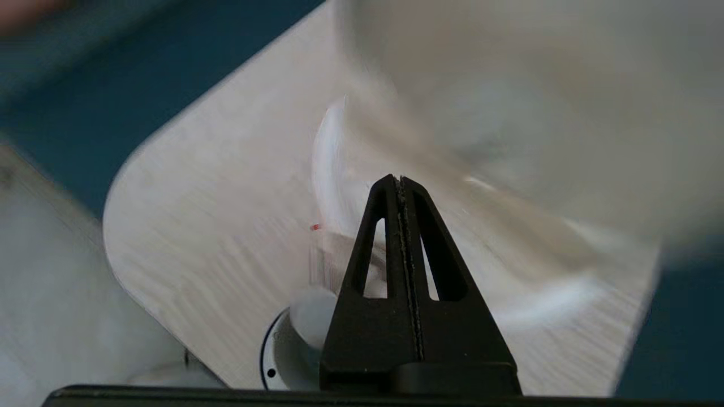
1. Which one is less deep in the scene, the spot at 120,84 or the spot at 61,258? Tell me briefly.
The spot at 120,84, by the look of it.
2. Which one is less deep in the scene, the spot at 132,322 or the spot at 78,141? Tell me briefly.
The spot at 78,141, by the look of it.
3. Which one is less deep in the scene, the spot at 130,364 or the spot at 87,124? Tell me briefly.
The spot at 87,124, by the look of it.
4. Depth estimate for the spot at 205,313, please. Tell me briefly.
Roughly 40.9 centimeters.
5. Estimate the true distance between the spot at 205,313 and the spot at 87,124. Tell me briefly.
69.1 centimeters
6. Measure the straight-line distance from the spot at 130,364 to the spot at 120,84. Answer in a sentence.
It's about 79.4 centimeters.
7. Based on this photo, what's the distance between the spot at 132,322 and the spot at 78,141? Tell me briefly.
58.9 centimeters
